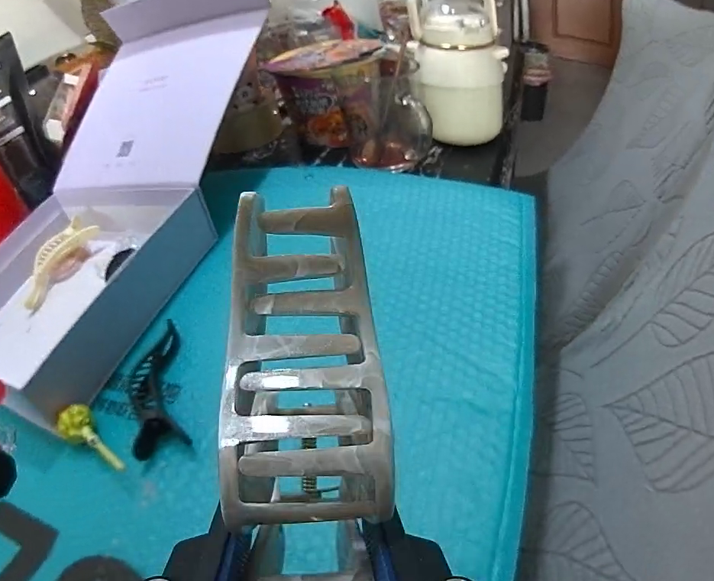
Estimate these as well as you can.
As the crow flies, the surface at <567, 78> to the surface at <305, 134> is 298.1 centimetres.
Of the pair the surface at <540, 28> and the surface at <371, 423>, the one farther out is the surface at <540, 28>.
Relative to the camera, the surface at <305, 134> sits at a depth of 53.7 centimetres.
In camera coordinates, the surface at <36, 360> has a depth of 33.2 centimetres.
Between the surface at <552, 63> and the surface at <669, 197>, the one lying at greater depth is the surface at <552, 63>.
The depth of the surface at <567, 78> is 275.9 centimetres.
